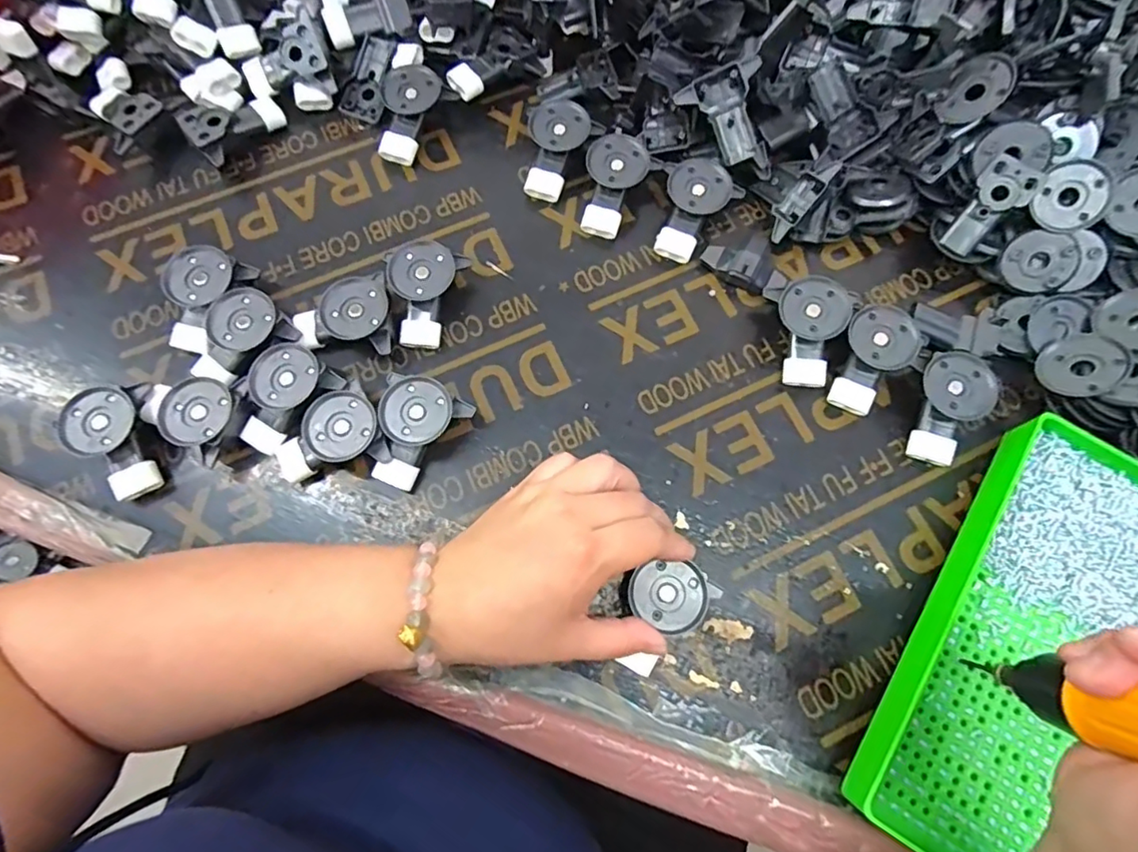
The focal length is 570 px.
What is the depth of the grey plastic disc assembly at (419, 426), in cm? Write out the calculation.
Edge pixels: (439, 381), (373, 478)
Real size ≈ 7.2 cm
Size in the image = √((439 − 373)² + (478 − 381)²) = 117 px
Distance from the camera = focal length × real size / size in the image = 570 × 7.2 / 117 = 35.1 cm
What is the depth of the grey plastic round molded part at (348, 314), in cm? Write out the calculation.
Edge pixels: (292, 316), (389, 316)
Real size ≈ 6.4 cm
Size in the image = 389 − 292 = 97 px
Distance from the camera = focal length × real size / size in the image = 570 × 6.4 / 97 = 37.6 cm
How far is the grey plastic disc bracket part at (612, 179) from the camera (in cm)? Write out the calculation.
Edge pixels: (630, 135), (581, 231)
Real size ≈ 7.6 cm
Size in the image = √((630 − 581)² + (231 − 135)²) = 108 px
Distance from the camera = focal length × real size / size in the image = 570 × 7.6 / 108 = 40.1 cm
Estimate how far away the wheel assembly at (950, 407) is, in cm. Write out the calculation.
Edge pixels: (967, 352), (941, 467)
Real size ≈ 7.4 cm
Size in the image = √((967 − 941)² + (467 − 352)²) = 118 px
Distance from the camera = focal length × real size / size in the image = 570 × 7.4 / 118 = 35.7 cm
